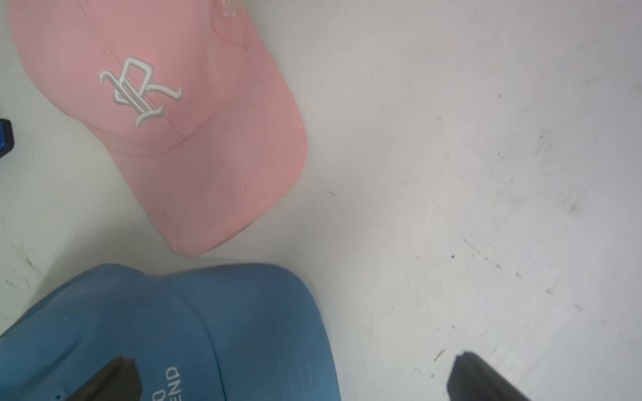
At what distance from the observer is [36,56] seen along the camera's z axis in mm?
202

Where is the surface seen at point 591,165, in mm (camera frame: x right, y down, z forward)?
(172, -22, 225)

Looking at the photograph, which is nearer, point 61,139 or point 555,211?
point 555,211

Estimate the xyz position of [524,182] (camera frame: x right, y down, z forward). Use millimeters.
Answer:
(134, -12, 231)

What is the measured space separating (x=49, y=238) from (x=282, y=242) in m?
0.24

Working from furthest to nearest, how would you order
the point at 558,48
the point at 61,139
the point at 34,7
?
the point at 61,139
the point at 558,48
the point at 34,7

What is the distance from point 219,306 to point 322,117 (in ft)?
0.51

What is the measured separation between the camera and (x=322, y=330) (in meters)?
0.22

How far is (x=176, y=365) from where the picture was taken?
199 millimetres

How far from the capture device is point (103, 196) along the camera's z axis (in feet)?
0.99

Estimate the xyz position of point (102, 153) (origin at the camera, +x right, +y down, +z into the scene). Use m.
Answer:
(-0.216, -0.044, 0.307)

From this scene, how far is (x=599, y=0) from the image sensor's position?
0.760 ft

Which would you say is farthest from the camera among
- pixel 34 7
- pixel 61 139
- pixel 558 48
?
pixel 61 139

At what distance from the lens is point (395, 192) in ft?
0.81

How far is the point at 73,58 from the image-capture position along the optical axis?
0.20 metres

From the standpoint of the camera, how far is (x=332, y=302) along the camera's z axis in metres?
0.25

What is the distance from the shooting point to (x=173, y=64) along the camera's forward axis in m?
0.21

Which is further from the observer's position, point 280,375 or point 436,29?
point 436,29

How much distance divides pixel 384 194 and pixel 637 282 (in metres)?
0.15

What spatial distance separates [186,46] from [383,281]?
20.6 centimetres

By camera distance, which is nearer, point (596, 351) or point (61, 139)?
point (596, 351)

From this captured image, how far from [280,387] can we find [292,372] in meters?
0.01

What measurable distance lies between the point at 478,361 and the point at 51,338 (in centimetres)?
22.8
